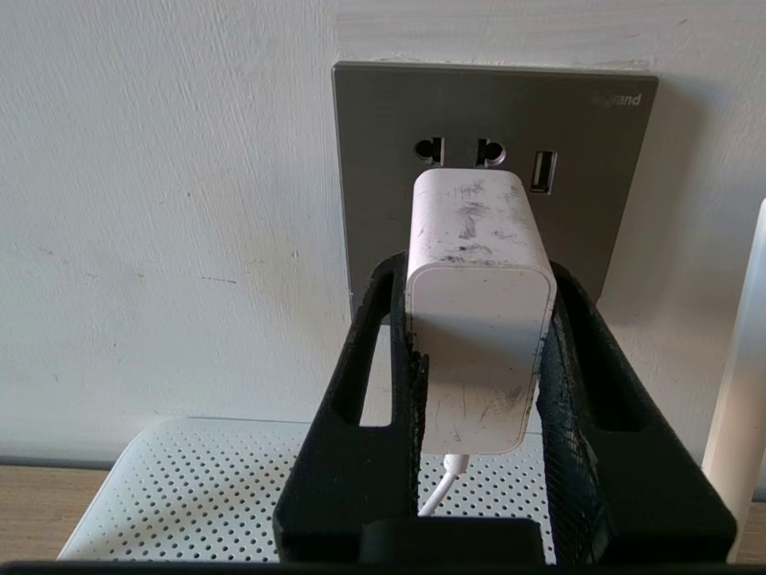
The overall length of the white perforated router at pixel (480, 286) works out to 2.8 inches.
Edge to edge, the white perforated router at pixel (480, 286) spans 1.1 inches.
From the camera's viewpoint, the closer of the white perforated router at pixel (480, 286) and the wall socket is the white perforated router.
